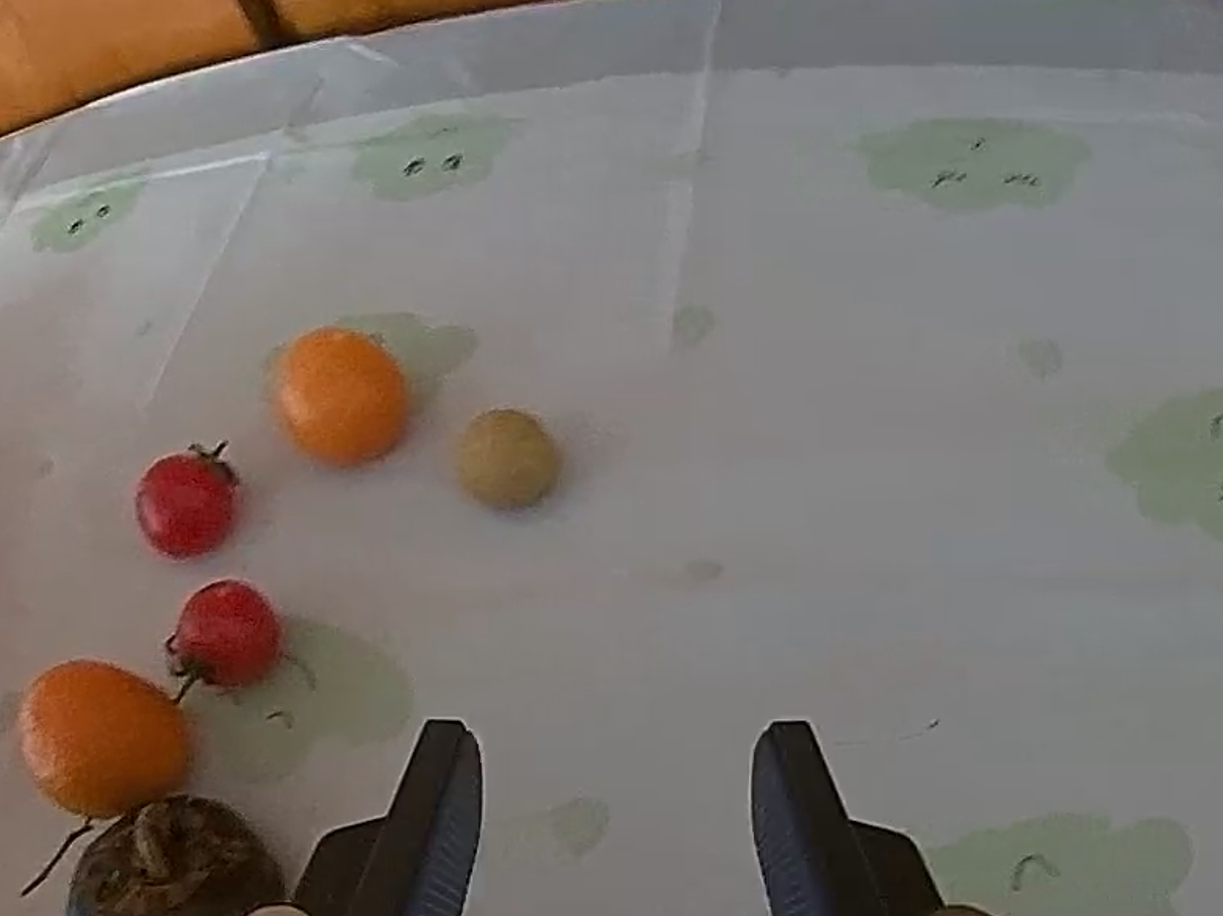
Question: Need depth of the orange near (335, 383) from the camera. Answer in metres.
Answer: 0.234 m

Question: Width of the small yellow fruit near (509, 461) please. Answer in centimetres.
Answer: 2.5 cm

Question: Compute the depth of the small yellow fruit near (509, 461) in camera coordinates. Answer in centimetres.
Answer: 22.4 cm

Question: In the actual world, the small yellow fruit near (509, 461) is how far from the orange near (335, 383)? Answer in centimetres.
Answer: 5.1 cm

